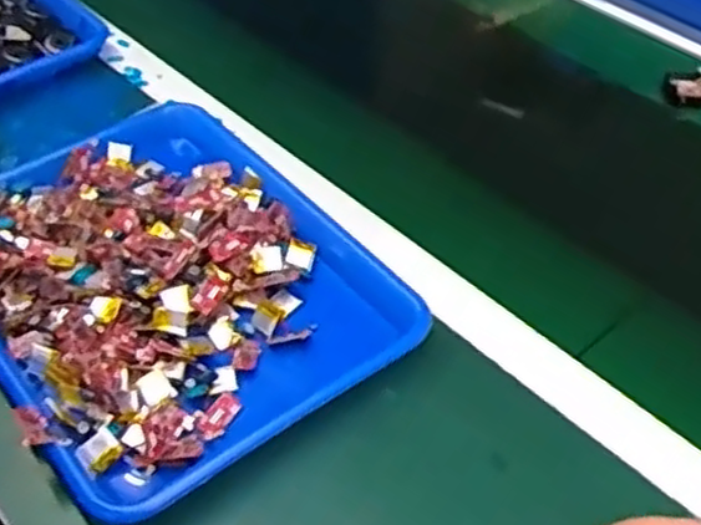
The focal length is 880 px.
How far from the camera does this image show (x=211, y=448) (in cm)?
52.2

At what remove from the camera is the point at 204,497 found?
514mm

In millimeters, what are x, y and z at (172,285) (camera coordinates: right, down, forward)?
(-119, 16, 592)

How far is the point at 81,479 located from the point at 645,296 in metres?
0.380

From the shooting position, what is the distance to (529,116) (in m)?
1.405

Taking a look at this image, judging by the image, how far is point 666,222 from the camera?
0.780m

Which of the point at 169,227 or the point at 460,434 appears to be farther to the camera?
the point at 169,227

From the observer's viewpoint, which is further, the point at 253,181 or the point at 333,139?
the point at 333,139

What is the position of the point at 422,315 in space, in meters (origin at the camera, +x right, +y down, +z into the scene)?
(0.047, 0.035, 0.575)

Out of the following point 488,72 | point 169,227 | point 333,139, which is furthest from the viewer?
point 488,72

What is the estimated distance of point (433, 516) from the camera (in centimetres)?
57.5

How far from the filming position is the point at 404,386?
561 mm

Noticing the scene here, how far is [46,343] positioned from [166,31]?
1415mm

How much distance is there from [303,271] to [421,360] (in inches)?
4.49

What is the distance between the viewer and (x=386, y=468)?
0.566 m

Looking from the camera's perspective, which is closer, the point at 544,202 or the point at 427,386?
the point at 427,386

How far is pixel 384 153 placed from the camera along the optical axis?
1120 mm

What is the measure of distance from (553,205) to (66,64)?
2.933 feet

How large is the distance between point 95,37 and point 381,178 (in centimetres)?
42.0

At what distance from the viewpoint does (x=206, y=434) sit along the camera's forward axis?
535mm

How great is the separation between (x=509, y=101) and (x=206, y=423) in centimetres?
99.2

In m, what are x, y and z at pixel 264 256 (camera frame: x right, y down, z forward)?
(-0.060, -0.004, 0.615)

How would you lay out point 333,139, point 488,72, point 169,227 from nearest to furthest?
point 169,227, point 333,139, point 488,72
